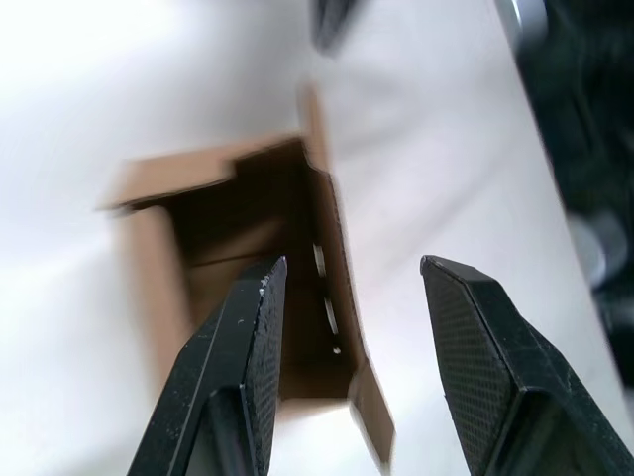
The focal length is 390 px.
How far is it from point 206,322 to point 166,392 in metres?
0.013

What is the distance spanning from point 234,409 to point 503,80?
0.841 ft

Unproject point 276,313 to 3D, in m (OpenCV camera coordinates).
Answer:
(-0.009, 0.017, 0.086)

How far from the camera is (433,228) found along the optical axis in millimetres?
220

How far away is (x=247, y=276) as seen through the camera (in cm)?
7.9

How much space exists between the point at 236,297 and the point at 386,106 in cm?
18.0

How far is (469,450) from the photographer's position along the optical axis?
0.072 meters

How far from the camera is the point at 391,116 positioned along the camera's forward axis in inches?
8.72

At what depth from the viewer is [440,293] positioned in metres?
0.086

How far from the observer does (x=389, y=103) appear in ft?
0.726

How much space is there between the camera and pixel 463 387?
0.241 feet

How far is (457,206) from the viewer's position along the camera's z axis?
0.227 meters

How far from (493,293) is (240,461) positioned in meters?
0.052

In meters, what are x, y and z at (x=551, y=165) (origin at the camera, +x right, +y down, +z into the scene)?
(0.149, -0.046, 0.246)

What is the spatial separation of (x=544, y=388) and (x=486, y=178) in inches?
7.87

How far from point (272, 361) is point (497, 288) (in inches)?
1.77

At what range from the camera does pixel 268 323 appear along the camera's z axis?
75mm

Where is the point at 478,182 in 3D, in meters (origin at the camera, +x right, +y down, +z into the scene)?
(0.096, -0.032, 0.232)
